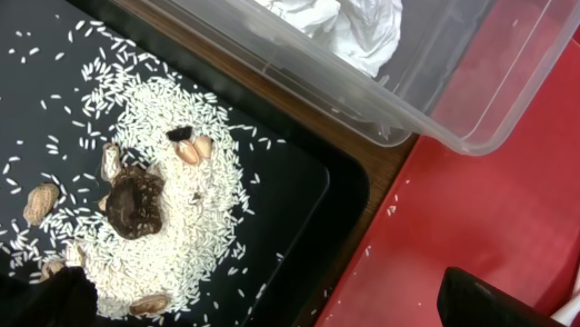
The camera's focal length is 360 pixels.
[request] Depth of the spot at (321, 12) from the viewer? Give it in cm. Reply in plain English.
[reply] Looking through the camera, the spot at (321, 12) is about 20.6 centimetres away.
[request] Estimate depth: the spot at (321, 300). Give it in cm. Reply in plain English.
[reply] The spot at (321, 300) is at a depth of 28.1 centimetres.
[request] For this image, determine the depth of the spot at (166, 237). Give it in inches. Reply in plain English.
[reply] Looking through the camera, the spot at (166, 237) is about 9.2 inches away.
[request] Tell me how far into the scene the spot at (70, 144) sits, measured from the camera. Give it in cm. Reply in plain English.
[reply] The spot at (70, 144) appears at a camera distance of 21.0 centimetres.
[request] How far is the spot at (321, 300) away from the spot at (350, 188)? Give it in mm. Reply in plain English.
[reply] The vector from the spot at (321, 300) to the spot at (350, 188) has a length of 97 millimetres.
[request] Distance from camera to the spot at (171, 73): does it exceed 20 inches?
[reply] No.
